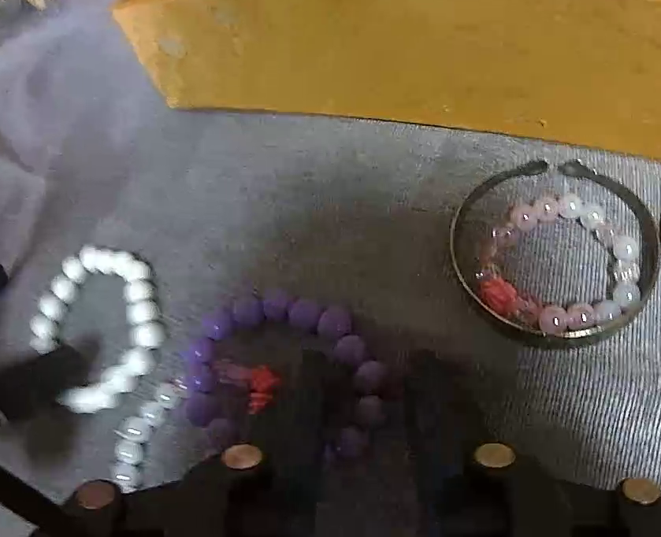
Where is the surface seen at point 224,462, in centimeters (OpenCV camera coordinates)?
(-1.8, 3.3, 7.7)

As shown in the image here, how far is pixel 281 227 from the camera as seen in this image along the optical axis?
163 millimetres

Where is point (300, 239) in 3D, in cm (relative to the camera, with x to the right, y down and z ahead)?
(-1.0, -0.9, 15.8)

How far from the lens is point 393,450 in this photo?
0.12 meters

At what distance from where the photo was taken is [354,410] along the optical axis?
120 mm

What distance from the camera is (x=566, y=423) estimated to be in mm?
105

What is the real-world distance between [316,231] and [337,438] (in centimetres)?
6.9

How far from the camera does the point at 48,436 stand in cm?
14.7

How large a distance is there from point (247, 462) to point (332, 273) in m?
0.08

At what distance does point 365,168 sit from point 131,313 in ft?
0.32

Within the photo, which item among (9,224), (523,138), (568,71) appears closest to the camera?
(568,71)

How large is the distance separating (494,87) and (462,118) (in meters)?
0.02

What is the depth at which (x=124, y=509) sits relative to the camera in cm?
6.6

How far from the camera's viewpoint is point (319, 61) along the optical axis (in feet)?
0.52

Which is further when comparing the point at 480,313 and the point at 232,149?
the point at 232,149

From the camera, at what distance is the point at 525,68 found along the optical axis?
0.13 m

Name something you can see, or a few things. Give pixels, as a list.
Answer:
- purple bracelet [291, 314]

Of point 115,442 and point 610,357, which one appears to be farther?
point 115,442
